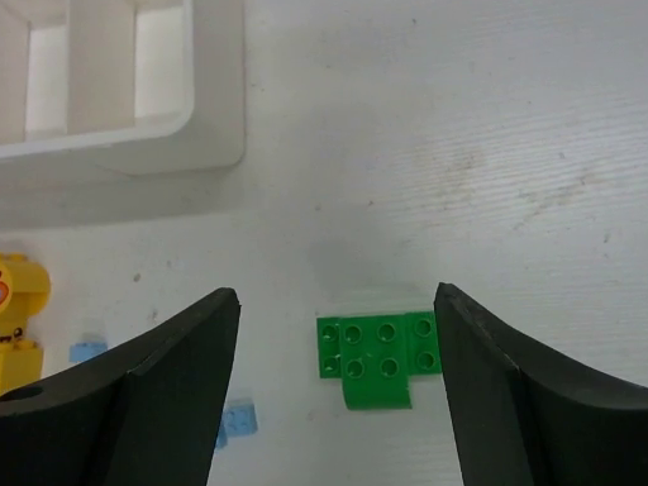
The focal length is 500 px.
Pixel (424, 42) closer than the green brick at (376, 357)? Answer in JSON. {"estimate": false}
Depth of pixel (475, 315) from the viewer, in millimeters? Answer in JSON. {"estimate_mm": 113}
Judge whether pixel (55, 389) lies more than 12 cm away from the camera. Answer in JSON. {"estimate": false}
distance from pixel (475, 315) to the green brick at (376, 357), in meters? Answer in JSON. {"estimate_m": 0.128}
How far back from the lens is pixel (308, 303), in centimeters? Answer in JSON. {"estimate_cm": 30.4}
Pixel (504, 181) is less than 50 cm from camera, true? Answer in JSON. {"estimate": true}
